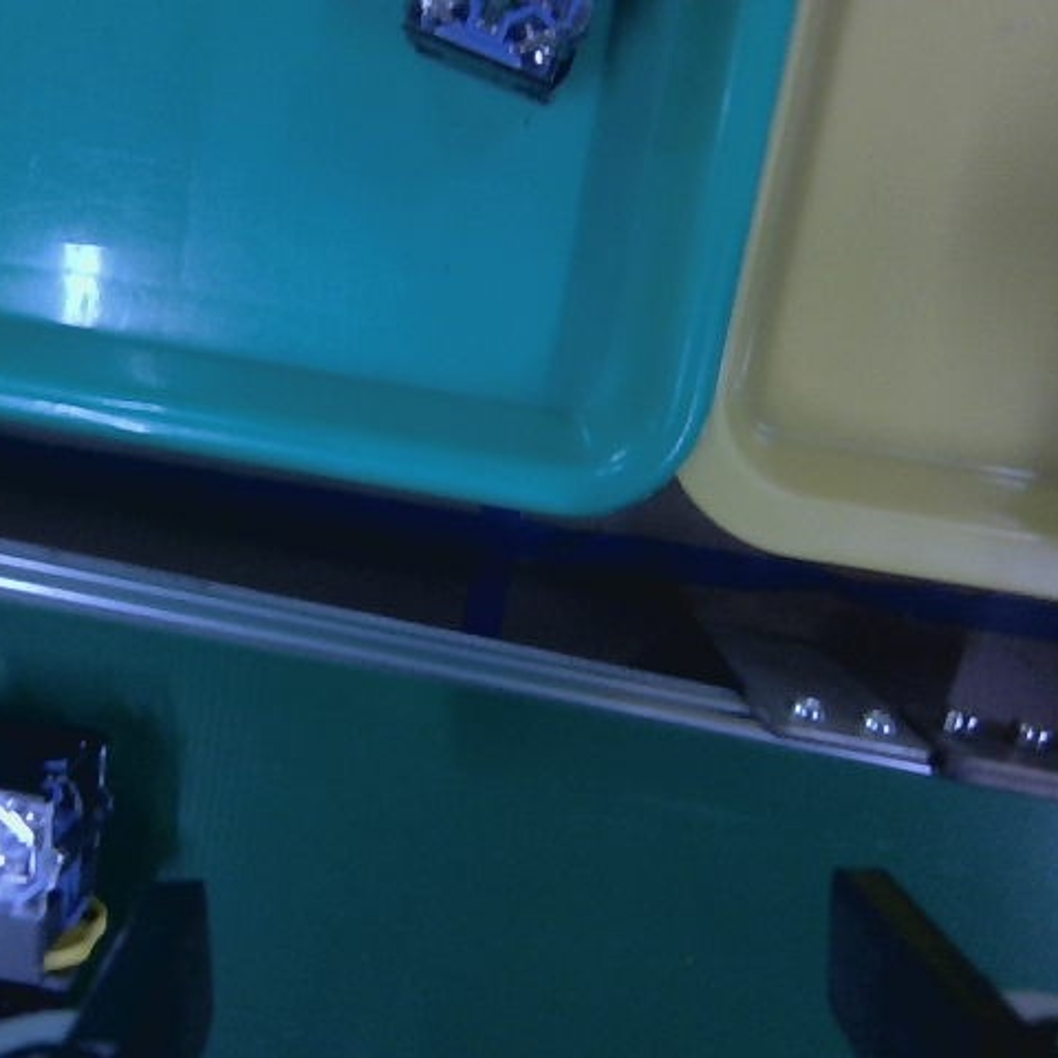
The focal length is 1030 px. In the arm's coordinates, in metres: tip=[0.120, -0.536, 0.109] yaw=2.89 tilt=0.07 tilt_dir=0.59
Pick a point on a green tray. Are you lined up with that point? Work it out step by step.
Green tray: at (223, 230)
Spot straight below the gripper: (506, 786)
Error right in the image ≈ -0.065 m
Error up in the image ≈ 0.115 m
Image right, in the arm's axes = (cos(yaw), sin(yaw)) = (cos(2.89), sin(2.89)) = (-0.969, 0.249)
Image up, in the arm's axes = (-sin(yaw), cos(yaw)) = (-0.249, -0.969)
Move = error right * image right + error up * image up = -0.065 * (-0.969, 0.249) + 0.115 * (-0.249, -0.969) = (0.034, -0.128) m
Goal = tip + move = (0.120, -0.536) + (0.034, -0.128) = (0.154, -0.664) m
Length of the move = sqrt(0.034^2 + (-0.128)^2) = 0.132 m
Lined up (within 0.02 m)? 0.132 >= 0.02, so no
